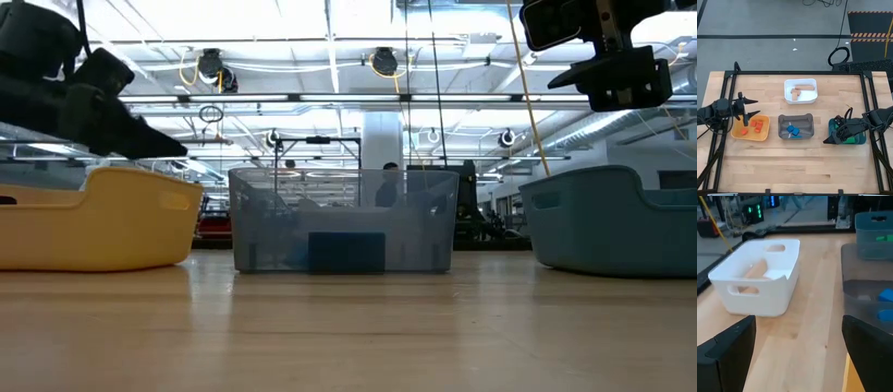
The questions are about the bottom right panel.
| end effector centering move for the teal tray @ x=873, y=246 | 169 mm to the right and 29 mm up |
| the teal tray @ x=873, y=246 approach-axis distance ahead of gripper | 261 mm |
